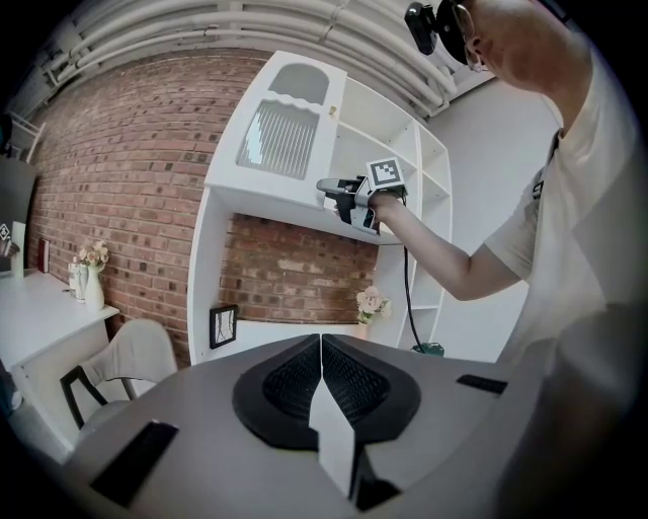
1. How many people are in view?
There is one person in view.
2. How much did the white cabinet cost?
I can't tell the cabinet's price from the photo.
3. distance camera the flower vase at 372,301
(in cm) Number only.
57.1
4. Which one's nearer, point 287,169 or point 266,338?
point 287,169
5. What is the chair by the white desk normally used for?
Sitting on
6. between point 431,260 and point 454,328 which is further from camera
point 454,328
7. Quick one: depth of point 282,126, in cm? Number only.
34.3
